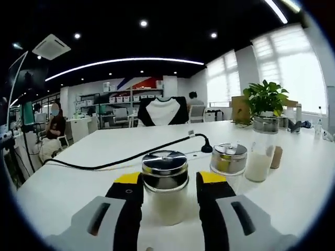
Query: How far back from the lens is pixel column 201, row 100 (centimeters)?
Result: Approximately 446.0 centimeters.
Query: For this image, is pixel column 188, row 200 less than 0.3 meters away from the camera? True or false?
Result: true
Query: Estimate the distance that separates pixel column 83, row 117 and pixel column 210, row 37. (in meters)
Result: That's roughly 4.590 meters.
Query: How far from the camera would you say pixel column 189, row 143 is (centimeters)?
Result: 40.9 centimeters from the camera.
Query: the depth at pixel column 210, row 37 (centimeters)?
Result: 230.5 centimeters.
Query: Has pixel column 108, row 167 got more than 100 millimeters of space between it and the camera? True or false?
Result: true
